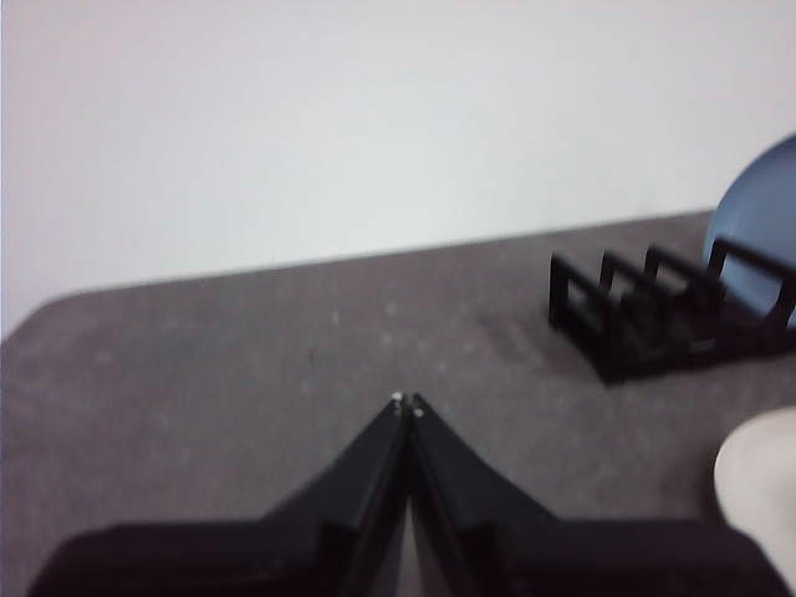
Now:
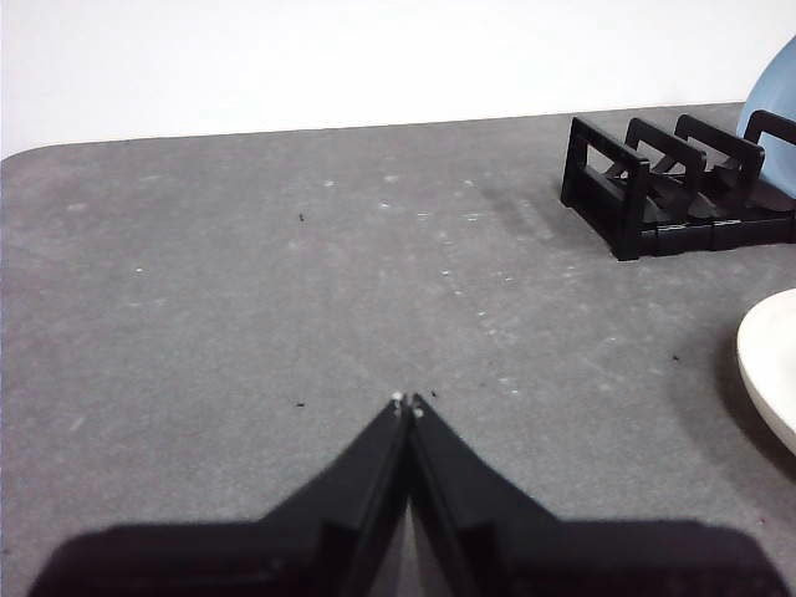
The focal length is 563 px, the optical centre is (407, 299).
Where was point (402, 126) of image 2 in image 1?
[400, 253]
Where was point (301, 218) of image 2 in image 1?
[311, 357]
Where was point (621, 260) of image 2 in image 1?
[608, 385]
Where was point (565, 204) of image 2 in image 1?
[553, 328]
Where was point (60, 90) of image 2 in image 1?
[88, 244]
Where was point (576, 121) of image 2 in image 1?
[555, 256]
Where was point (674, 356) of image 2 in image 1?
[663, 485]
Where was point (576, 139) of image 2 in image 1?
[556, 272]
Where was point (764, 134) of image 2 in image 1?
[729, 256]
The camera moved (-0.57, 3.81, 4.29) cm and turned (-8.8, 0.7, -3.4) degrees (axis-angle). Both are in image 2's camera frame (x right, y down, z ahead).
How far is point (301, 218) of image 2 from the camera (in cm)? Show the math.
Match in image 1: (311, 357)
Lens distortion: small
Without the rotation = (311, 357) rotated by (8.8, -0.7, 3.4) degrees = (304, 264)
Shift in y = 264 − 218 = 46 px
Pixels from centre = 264 − 299 = -35 px
Depth = (focal length × move down − pixels from centre × move ahead) ÷ shift = (563 × 3.81 − (-35) × 4.29) ÷ 46 = (2145.03 − (-150.15)) ÷ 46 = 2295.18 ÷ 46 = 49.9 cm
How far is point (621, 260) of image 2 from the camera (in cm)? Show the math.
Match in image 1: (608, 385)
Lens distortion: small
Without the rotation = (608, 385) rotated by (8.8, -0.7, 3.4) degrees = (595, 309)
Shift in y = 309 − 260 = 49 px
Pixels from centre = 309 − 299 = 10 px
Depth = (focal length × move down − pixels from centre × move ahead) ÷ shift = (563 × 3.81 − 10 × 4.29) ÷ 49 = (2145.03 − 42.9) ÷ 49 = 2102.13 ÷ 49 = 42.9 cm
